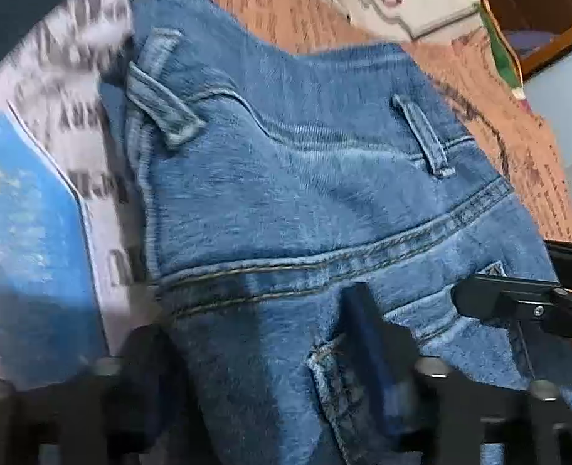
Can you tell me whether the point at 433,427 or the point at 510,332 is closer to the camera? Use a full sentence.
From the camera's viewpoint, the closer of the point at 433,427 and the point at 510,332 is the point at 433,427.
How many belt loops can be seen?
two
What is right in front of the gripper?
blue denim clothing
I'd like to know the distance between the printed bedspread located at 313,0 and the point at 63,150. Reply in plain English.
Straight-line distance, the printed bedspread located at 313,0 to the point at 63,150: 9.0 inches.
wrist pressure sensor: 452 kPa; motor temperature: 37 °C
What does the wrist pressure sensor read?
The wrist pressure sensor reads 452 kPa.
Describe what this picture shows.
A piece of blue denim clothing with stitched seams and belt loops lies on a printed surface, with dark gripper parts at the bottom and right edges.
At what distance from the camera does the printed bedspread located at 313,0 appear? Use a full sentence.
From where the picture was taken, the printed bedspread located at 313,0 is about 10.4 inches away.
